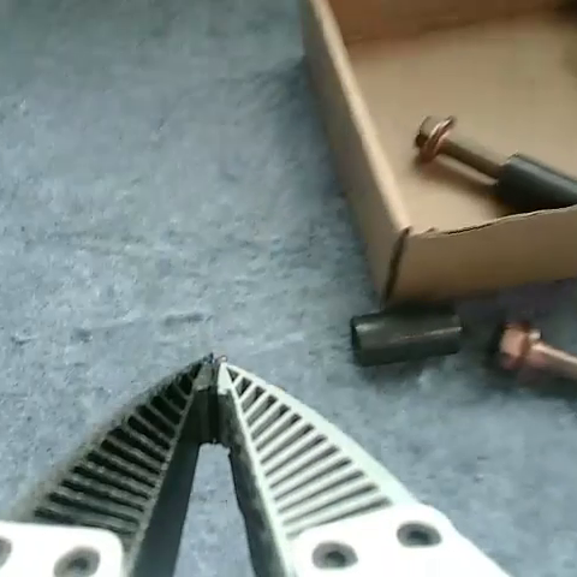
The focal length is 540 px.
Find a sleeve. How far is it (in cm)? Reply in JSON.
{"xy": [406, 335], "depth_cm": 18.4}
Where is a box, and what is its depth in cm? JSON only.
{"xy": [512, 253], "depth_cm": 18.0}
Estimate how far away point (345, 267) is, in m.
0.214
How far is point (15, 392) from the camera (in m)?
0.205
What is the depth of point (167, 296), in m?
0.217
